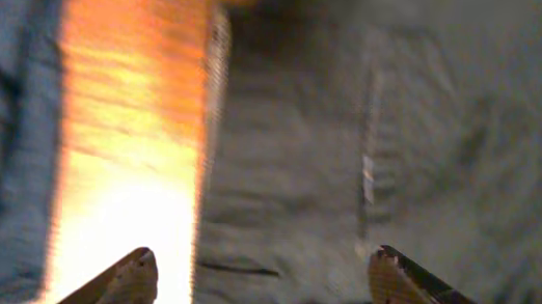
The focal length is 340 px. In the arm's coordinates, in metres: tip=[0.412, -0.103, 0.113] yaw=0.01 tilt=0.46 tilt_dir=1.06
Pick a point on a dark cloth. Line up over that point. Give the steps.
Dark cloth: pixel (405, 140)
Spot straight below the gripper: (216, 186)
Error right in the image ~ 0.133 m
Error up in the image ~ 0.028 m
Image right, in the arm's axes = (cos(yaw), sin(yaw)) = (cos(0.01), sin(0.01)) = (1.000, 0.010)
Image up, in the arm's axes = (-sin(yaw), cos(yaw)) = (-0.010, 1.000)
Move = error right * image right + error up * image up = 0.133 * (1.000, 0.010) + 0.028 * (-0.010, 1.000) = (0.133, 0.029) m
New position = tip + move = (0.412, -0.103) + (0.133, 0.029) = (0.545, -0.074) m
Distance to move = sqrt(0.133**2 + 0.029**2) = 0.136 m
Already lined up (within 0.02 m)? 0.136 >= 0.02, so no
